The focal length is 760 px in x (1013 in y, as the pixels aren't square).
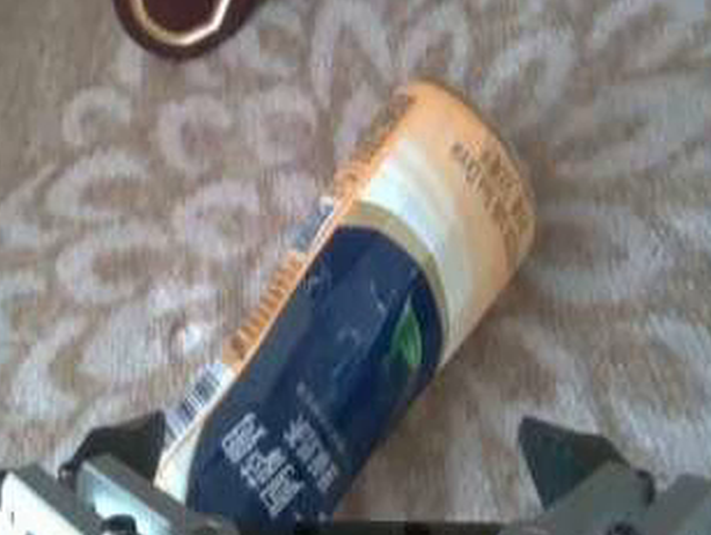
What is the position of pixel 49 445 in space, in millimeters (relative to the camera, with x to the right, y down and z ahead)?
(-129, 56, 315)

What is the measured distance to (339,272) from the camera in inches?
9.31

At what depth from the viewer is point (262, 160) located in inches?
13.94

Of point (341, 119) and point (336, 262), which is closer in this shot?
point (336, 262)

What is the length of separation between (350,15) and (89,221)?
0.155m

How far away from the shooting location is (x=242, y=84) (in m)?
0.385

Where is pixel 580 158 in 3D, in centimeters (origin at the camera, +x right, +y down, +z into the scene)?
(8.9, -3.3, 30.5)

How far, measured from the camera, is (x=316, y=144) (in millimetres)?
349

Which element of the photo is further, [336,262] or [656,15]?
[656,15]

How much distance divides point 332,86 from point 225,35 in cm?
7.7

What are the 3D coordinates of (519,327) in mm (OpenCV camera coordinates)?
(59, 16, 279)

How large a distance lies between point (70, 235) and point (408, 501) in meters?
0.206

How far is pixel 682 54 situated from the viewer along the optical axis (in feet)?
1.028

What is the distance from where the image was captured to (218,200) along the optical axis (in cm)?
35.1

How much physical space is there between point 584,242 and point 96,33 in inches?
12.17

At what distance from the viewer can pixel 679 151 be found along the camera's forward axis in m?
0.293

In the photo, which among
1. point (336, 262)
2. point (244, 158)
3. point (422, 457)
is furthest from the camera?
point (244, 158)

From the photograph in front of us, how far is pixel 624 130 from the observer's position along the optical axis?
0.305m

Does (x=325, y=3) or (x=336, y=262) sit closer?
(x=336, y=262)

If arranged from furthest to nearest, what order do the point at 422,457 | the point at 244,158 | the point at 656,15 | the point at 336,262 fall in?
the point at 244,158
the point at 656,15
the point at 422,457
the point at 336,262

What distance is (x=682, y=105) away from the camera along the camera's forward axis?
0.302 metres

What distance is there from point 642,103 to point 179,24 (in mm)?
231

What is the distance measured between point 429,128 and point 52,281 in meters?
0.210
